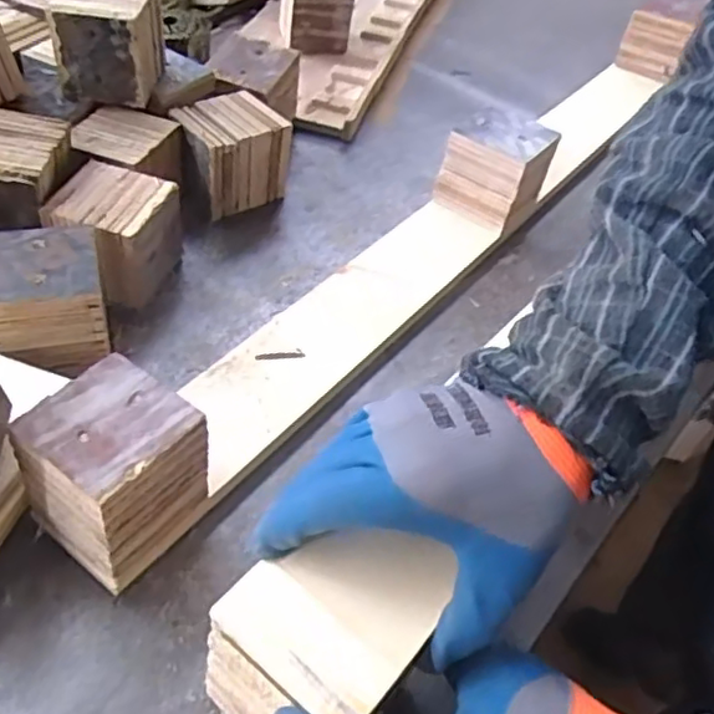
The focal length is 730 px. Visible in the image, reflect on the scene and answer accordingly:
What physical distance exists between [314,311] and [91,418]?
24.9cm

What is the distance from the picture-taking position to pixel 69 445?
0.38 m

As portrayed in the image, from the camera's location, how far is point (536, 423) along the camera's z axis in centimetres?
33.6

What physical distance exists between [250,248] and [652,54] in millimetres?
672

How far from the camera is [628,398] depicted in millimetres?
338

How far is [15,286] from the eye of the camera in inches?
19.06

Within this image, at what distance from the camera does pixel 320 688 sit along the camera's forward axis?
311 millimetres

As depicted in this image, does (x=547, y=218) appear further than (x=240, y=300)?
Yes

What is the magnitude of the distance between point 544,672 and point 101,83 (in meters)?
0.59

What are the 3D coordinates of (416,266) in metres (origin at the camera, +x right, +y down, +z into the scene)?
(0.053, -0.082, 0.663)

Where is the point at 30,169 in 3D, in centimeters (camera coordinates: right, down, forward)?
(-25.5, -14.6, 54.8)

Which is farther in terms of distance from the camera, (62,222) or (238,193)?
(238,193)

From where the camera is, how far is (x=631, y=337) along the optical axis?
34.5cm

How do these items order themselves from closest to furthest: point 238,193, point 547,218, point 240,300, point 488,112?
point 240,300 → point 238,193 → point 547,218 → point 488,112

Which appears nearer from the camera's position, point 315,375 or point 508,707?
point 508,707

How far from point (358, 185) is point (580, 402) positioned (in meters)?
0.51

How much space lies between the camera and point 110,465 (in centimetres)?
37.7

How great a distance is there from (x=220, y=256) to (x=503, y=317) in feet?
0.86

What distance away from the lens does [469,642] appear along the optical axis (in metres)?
0.34

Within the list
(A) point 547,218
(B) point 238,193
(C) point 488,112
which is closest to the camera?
(B) point 238,193

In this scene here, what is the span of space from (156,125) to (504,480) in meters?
0.49

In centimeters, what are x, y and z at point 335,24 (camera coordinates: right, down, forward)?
(-2.9, -43.2, 93.8)

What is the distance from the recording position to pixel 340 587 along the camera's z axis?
347mm
